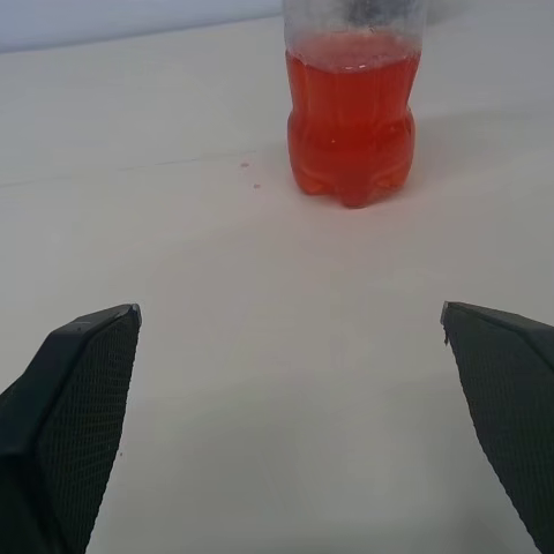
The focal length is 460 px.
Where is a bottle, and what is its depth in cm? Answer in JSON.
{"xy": [352, 49], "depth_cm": 18.8}
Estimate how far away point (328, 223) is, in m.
0.235
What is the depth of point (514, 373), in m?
0.076
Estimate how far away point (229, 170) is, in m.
0.282
